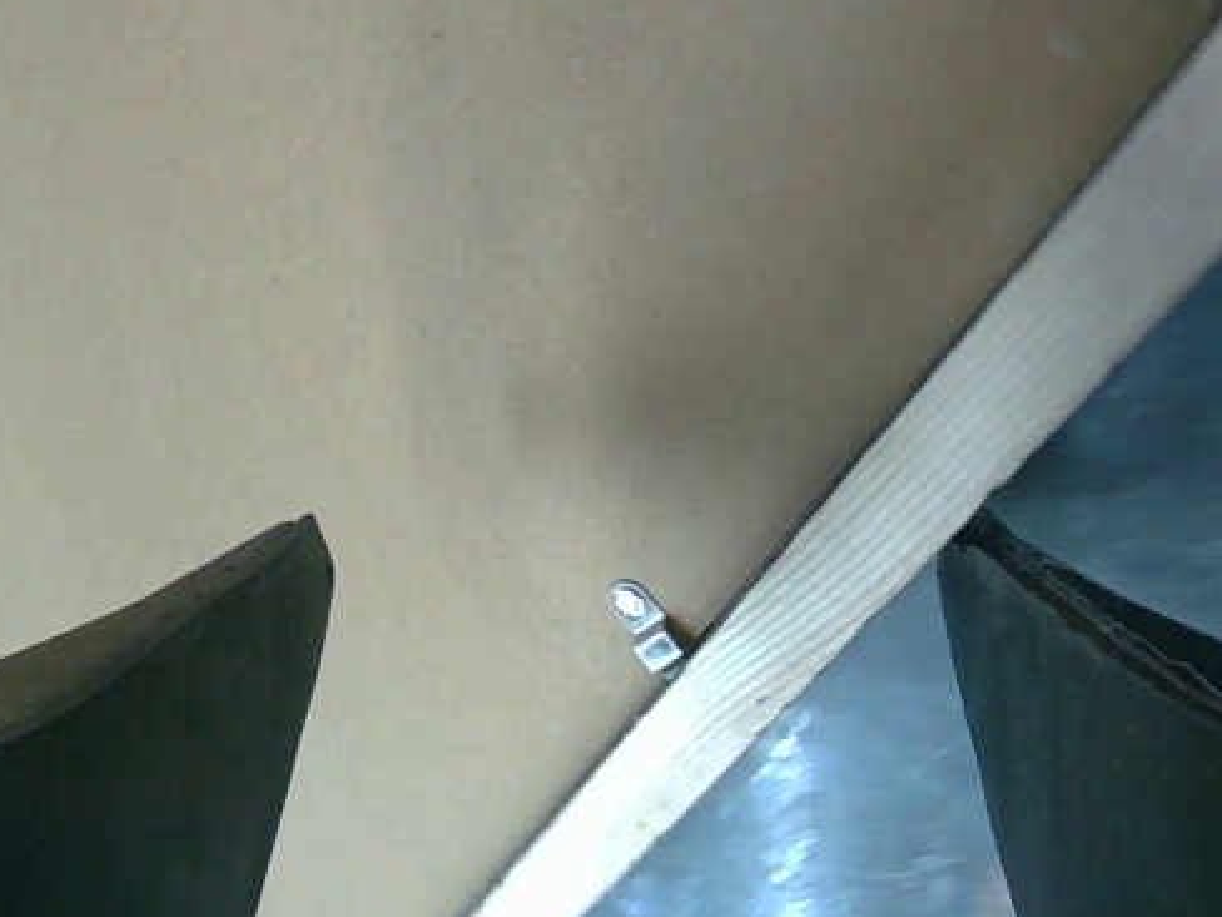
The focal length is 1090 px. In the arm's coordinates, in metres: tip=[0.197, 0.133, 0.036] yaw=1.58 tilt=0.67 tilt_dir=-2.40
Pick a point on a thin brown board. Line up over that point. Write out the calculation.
Thin brown board: pixel (429, 181)
Spot straight below the gripper: (697, 480)
Error right in the picture ≈ -0.049 m
Error up in the picture ≈ 0.040 m
Picture right, in the arm's axes = (cos(yaw), sin(yaw)) = (cos(1.58), sin(1.58)) = (-0.009, 1.000)
Picture up, in the arm's axes = (-sin(yaw), cos(yaw)) = (-1.000, -0.009)
Move = error right × picture right + error up × picture up = -0.049 × (-0.009, 1.000) + 0.040 × (-1.000, -0.009) = (-0.040, -0.049) m
New position = tip + move = (0.197, 0.133) + (-0.040, -0.049) = (0.157, 0.084) m
Distance to move = √((-0.040)² + (-0.049)²) = 0.063 m
Lined up before the move (within 0.02 m)? 0.063 ≥ 0.02, so no
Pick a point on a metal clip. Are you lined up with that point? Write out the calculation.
Metal clip: pixel (657, 642)
Spot straight below the gripper: (697, 480)
Error right in the picture ≈ -0.006 m
Error up in the picture ≈ -0.031 m
Picture right, in the arm's axes = (cos(yaw), sin(yaw)) = (cos(1.58), sin(1.58)) = (-0.009, 1.000)
Picture up, in the arm's axes = (-sin(yaw), cos(yaw)) = (-1.000, -0.009)
Move = error right × picture right + error up × picture up = -0.006 × (-0.009, 1.000) + (-0.031) × (-1.000, -0.009) = (0.031, -0.006) m
New position = tip + move = (0.197, 0.133) + (0.031, -0.006) = (0.228, 0.127) m
Distance to move = √(0.031² + (-0.006)²) = 0.032 m
Lined up (within 0.02 m)? 0.032 ≥ 0.02, so no
